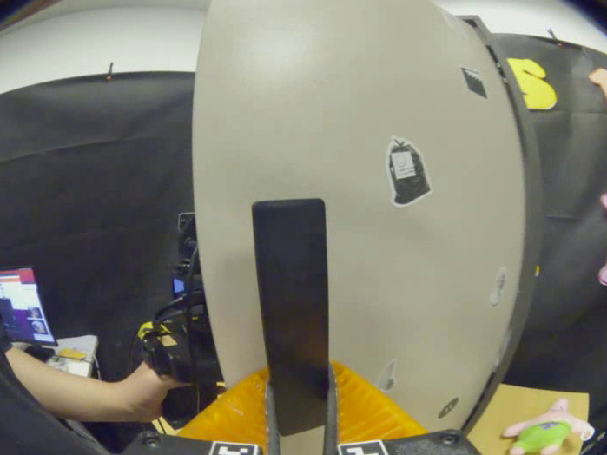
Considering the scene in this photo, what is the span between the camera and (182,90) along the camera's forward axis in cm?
108.9

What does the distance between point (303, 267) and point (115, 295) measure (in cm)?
130.9

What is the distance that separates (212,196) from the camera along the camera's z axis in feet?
0.409

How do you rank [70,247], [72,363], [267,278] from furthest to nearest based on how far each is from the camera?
[70,247], [72,363], [267,278]

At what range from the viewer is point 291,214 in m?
0.112

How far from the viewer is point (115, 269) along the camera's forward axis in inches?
41.01

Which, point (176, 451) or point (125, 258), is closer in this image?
point (176, 451)

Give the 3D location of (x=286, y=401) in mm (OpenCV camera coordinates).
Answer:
(-8, 93, 109)

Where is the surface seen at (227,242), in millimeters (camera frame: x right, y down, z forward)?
(-36, 8, 127)

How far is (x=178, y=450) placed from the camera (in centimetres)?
5.0

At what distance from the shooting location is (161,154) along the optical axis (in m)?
1.081

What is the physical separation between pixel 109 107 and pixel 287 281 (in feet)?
4.483

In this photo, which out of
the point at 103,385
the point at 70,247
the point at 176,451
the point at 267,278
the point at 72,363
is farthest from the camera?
the point at 70,247

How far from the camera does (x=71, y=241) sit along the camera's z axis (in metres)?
0.958

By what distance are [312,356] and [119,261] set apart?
1248 mm

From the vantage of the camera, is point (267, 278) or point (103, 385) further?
point (103, 385)

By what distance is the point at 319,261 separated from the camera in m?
0.117

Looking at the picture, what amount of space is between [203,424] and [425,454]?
0.078m

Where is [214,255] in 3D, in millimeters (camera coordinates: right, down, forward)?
(-41, 14, 124)

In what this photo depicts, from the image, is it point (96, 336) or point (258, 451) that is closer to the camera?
point (258, 451)

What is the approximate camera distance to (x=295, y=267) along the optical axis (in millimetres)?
113

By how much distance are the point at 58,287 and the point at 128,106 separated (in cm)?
97.8

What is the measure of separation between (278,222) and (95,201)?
131.1cm
